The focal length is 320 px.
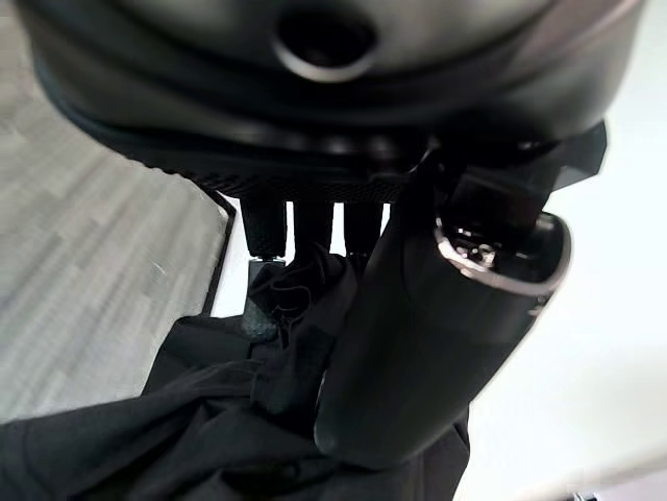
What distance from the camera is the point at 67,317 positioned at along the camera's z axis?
66.5cm

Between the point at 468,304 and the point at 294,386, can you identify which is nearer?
the point at 468,304

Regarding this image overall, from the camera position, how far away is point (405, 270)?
6.5 cm

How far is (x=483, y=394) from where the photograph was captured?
0.409 m

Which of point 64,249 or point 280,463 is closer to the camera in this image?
point 280,463

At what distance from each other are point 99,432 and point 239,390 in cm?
4.2

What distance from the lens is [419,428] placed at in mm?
80

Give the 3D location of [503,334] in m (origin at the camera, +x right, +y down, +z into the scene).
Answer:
(0.031, 0.014, 0.064)

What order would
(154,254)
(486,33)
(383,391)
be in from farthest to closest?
(154,254) → (383,391) → (486,33)

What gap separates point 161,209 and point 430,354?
113.6cm

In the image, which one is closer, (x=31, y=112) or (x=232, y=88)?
(x=232, y=88)

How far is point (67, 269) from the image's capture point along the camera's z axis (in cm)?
71.2

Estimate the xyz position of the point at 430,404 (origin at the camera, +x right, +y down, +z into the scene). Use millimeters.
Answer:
(20, 34, 75)

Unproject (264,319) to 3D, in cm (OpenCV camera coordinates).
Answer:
(-3.4, 2.3, 13.0)

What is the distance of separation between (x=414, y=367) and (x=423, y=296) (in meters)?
0.018

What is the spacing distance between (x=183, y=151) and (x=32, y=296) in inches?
32.75

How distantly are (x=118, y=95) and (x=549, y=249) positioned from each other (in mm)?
83

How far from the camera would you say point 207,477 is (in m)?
0.089

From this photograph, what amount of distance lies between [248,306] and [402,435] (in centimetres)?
8.3

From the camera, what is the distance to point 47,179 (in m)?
0.760

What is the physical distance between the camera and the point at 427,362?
0.227 ft

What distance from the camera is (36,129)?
78.8cm

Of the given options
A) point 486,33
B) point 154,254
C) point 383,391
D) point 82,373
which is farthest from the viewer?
point 154,254
